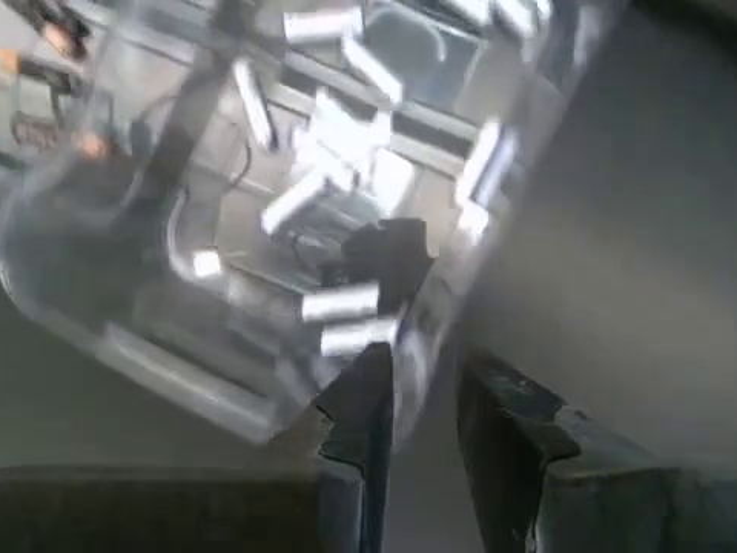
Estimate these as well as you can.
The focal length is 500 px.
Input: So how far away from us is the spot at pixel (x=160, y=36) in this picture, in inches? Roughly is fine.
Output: 11
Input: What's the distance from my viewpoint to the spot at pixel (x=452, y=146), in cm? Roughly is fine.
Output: 27
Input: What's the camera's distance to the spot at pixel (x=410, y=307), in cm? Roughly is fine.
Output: 28
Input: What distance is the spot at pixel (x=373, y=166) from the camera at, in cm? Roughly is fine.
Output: 27
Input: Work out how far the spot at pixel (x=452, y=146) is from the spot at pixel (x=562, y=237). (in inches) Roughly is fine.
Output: 3
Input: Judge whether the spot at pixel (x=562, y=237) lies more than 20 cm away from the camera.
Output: yes
